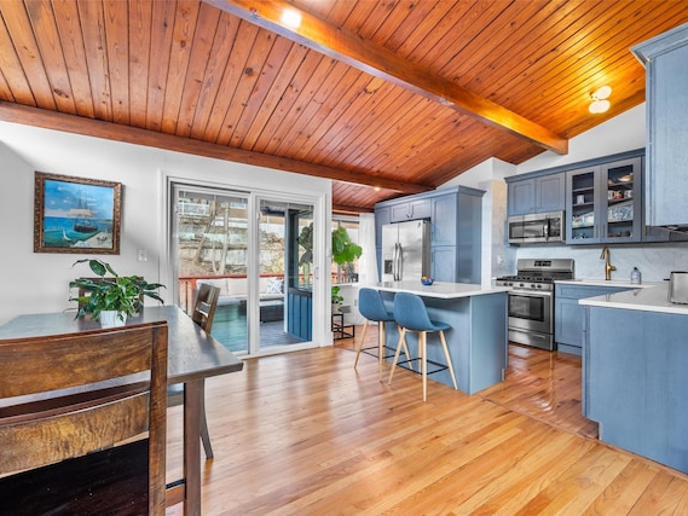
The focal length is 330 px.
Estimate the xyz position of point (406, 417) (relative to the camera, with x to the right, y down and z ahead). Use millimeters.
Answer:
(450, 1144, 2370)

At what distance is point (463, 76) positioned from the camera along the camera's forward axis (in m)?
3.07

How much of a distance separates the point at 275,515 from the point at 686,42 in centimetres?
309

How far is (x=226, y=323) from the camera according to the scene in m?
3.85

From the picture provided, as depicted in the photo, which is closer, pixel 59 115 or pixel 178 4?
pixel 178 4

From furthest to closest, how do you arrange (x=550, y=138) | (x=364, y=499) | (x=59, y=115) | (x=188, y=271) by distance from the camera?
(x=550, y=138) → (x=188, y=271) → (x=59, y=115) → (x=364, y=499)

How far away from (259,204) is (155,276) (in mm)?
1341

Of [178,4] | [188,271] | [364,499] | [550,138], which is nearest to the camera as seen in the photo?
[364,499]

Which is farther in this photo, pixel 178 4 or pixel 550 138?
pixel 550 138

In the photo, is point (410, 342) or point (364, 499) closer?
point (364, 499)

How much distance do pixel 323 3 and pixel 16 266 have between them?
3.12m

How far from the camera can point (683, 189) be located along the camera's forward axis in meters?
1.75

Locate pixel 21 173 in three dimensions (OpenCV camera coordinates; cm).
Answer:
(-264, -69, 271)

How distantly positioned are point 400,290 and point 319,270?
5.43 feet

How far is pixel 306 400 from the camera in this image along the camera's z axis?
2643mm

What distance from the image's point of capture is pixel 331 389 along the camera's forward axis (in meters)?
2.86

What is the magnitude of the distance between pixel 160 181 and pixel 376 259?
3.64 m

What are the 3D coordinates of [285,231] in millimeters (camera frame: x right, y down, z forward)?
(-738, -338, 4212)

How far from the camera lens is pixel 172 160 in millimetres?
3355

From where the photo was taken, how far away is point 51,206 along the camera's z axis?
2796mm

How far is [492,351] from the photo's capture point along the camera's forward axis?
9.74ft

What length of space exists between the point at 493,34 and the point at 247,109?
7.27ft

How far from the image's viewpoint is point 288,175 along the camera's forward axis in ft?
13.4
